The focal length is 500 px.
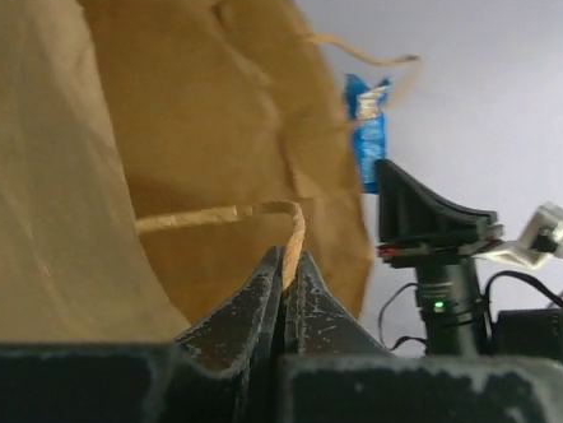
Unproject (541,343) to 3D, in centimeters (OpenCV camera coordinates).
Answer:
(21.3, 10.8, 39.6)

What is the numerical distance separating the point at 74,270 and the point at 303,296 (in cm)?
5.1

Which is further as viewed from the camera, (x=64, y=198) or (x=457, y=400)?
(x=64, y=198)

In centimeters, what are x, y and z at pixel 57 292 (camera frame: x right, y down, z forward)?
(-4.9, 1.8, 11.2)

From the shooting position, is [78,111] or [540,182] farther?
[540,182]

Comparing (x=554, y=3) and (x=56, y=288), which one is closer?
(x=56, y=288)

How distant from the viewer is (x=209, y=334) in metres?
0.086

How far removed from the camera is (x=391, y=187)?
18.67 inches

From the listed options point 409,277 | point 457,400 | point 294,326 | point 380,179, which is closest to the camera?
point 457,400

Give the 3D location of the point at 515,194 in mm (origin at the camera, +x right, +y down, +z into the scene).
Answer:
(363, -27, 750)

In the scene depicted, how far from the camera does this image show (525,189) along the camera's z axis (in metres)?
0.740

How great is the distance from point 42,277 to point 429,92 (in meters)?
0.753

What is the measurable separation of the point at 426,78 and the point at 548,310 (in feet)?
1.553

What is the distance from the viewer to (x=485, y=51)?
72.2 cm

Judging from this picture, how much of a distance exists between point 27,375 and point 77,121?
84 millimetres

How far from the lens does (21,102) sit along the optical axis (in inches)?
4.27

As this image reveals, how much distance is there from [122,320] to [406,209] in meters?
0.381

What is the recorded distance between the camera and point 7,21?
4.21 inches

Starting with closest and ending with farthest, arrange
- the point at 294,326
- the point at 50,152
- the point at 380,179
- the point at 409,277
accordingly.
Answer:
the point at 294,326
the point at 50,152
the point at 380,179
the point at 409,277

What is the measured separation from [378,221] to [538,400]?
1.496ft

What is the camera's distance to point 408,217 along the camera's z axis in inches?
18.24

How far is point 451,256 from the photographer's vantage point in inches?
16.60

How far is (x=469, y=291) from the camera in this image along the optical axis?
1.422 ft
